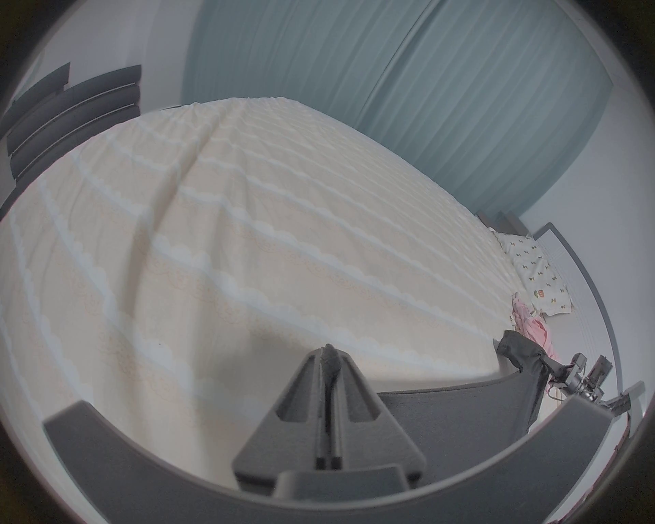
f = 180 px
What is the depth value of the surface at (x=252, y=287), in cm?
Approximately 14.5 cm.
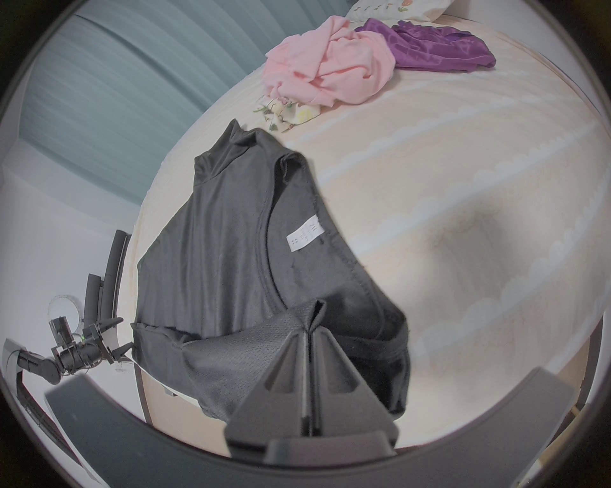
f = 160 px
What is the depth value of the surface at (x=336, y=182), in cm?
Approximately 14.3 cm.
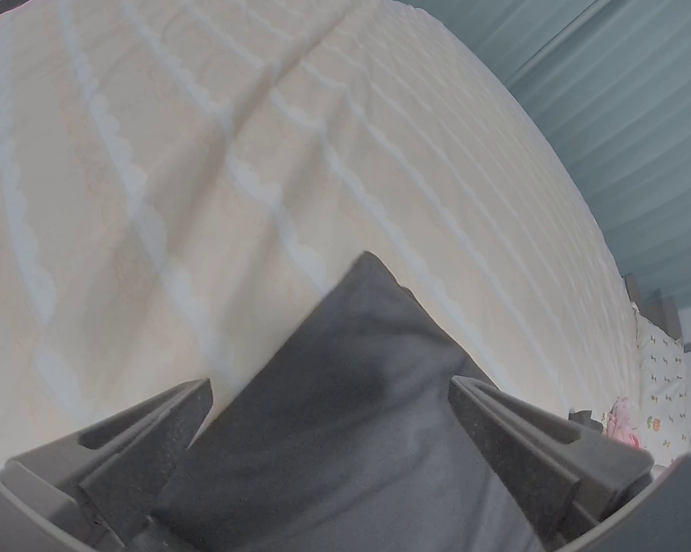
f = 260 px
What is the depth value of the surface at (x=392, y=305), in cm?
Approximately 17.4 cm.
